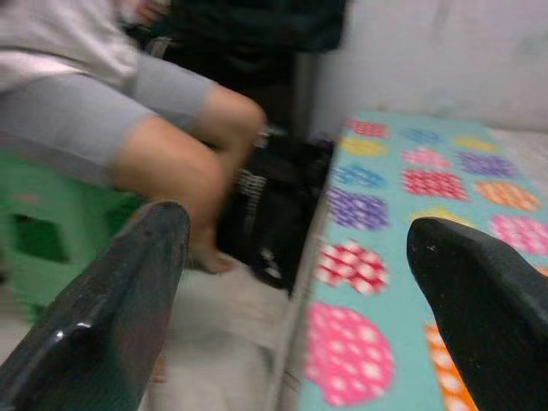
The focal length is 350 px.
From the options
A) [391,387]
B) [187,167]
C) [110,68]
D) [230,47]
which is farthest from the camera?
[230,47]

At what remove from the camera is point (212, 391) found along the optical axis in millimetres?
806

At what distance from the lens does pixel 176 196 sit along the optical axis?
583mm

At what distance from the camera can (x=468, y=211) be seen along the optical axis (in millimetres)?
722

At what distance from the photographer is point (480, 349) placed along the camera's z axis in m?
0.070

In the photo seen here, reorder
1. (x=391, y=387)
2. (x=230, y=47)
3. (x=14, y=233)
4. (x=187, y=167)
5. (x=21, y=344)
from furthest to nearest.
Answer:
(x=230, y=47)
(x=14, y=233)
(x=187, y=167)
(x=391, y=387)
(x=21, y=344)

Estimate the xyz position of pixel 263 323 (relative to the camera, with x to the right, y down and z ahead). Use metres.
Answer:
(-0.040, 0.326, 0.960)

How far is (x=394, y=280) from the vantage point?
0.528m

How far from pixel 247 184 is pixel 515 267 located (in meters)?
1.053

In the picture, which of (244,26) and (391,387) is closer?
(391,387)

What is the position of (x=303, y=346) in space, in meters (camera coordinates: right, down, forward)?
(0.031, 0.172, 0.423)

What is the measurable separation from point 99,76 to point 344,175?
55.7cm

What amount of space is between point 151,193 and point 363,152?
59.2 cm

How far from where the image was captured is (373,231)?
2.097 feet

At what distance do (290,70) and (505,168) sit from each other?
0.637m

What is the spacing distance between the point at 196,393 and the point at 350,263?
51.9 centimetres

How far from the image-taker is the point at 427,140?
42.46 inches

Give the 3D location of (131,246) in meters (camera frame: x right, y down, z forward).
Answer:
(-0.030, 0.009, 0.071)

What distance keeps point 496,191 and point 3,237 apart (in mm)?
1162

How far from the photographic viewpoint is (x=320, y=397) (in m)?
0.362

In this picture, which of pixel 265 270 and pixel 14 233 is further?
pixel 265 270

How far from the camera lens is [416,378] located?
1.274 ft

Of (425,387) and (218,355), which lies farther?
(218,355)
